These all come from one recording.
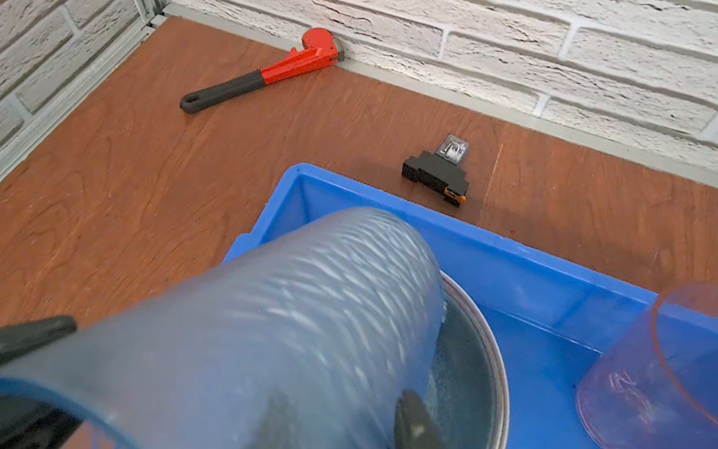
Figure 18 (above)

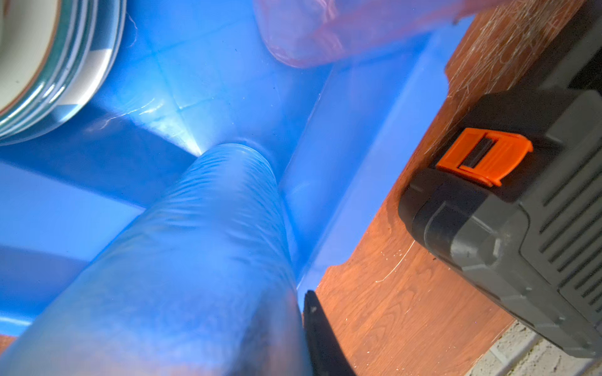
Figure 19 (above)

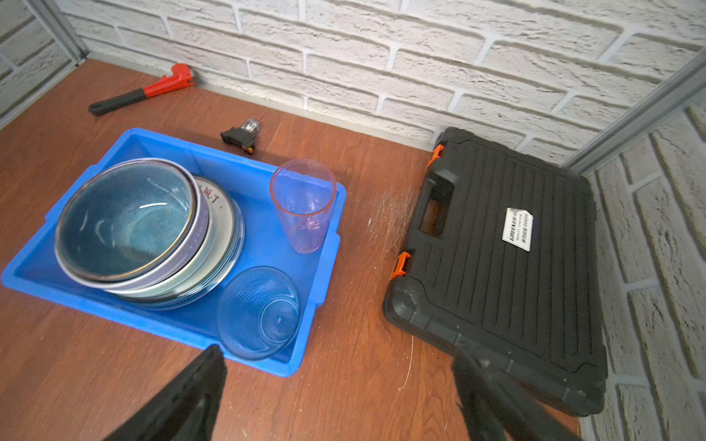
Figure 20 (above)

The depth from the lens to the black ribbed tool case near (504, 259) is 36.2 cm.
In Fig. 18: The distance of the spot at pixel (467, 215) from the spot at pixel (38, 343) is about 43.4 cm.
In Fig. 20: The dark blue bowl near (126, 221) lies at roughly 33.3 cm from the camera.
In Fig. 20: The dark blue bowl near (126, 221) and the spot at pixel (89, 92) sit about 45.3 cm from each other.
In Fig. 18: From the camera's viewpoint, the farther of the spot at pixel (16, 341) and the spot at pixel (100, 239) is the spot at pixel (100, 239).
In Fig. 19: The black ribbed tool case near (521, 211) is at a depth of 13.5 cm.
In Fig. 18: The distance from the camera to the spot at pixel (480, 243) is 35.7 cm.
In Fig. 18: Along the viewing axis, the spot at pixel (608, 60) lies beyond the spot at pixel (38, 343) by 39.3 cm.
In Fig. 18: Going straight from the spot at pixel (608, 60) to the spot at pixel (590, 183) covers 12.8 cm.
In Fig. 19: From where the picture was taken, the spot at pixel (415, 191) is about 18.7 cm away.
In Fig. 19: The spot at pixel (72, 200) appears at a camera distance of 16.0 cm.
